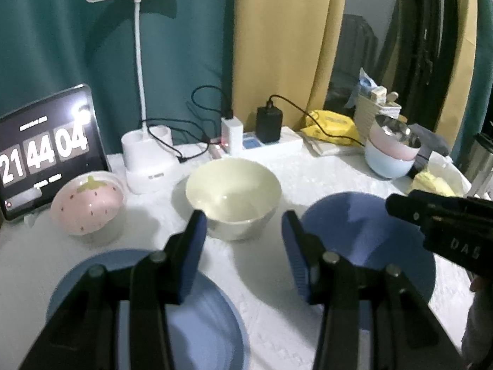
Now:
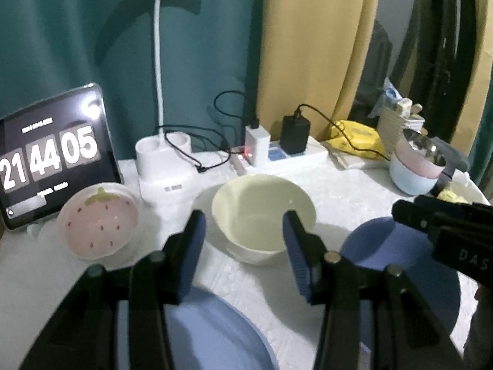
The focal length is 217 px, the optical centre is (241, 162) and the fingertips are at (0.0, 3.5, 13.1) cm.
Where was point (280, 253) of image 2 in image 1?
[252, 228]
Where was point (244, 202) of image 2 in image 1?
[219, 184]
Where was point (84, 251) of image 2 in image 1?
[76, 233]
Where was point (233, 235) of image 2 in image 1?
[208, 213]
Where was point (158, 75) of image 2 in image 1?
[140, 74]
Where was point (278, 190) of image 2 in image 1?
[252, 174]
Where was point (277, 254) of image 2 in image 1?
[249, 229]
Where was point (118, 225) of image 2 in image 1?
[106, 210]
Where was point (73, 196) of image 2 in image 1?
[66, 185]
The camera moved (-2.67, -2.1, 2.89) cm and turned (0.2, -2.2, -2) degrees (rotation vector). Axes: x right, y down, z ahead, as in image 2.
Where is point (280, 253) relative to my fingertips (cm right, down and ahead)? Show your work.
Match in image 1: (252, 228)
Lens distortion: too large to triangulate
Estimated depth ≈ 19.4 cm
Right of the camera ≈ 3.8 cm
Down from the camera ≈ 8.8 cm
Offset = (right, down, depth) − fingertips = (3.8, 8.8, 19.4) − (0.0, 3.5, 13.1) = (3.8, 5.3, 6.3) cm
Would closing now pinch that exact spot? no
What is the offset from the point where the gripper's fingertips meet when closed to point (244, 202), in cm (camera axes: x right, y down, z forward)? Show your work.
Match in image 1: (219, 184)
Lens distortion: small
Without the rotation = (219, 184) rotated by (-0.2, 2.2, 2) degrees = (227, 184)
Shift in y = 184 − 202 = -18 px
Pixels from centre = 184 − 162 = 22 px
Depth = (focal length × move down − pixels from centre × move ahead) ÷ shift = (217 × (-2.1) − 22 × 2.89) ÷ (-18) = (-455.7 − 63.58) ÷ (-18) = -519.28 ÷ (-18) = 28.8 cm
Right of the camera = (x − centre x) × depth ÷ focal length = (244 − 241) × 28.8 ÷ 217 = 0.4 cm
Down from the camera = (y − centre y) × depth ÷ focal length = (202 − 162) × 28.8 ÷ 217 = 5.3 cm
Offset = (right, down, depth) − fingertips = (0.4, 5.3, 28.8) − (0.0, 3.5, 13.1) = (0.4, 1.8, 15.7) cm
Would closing now pinch that exact spot? no
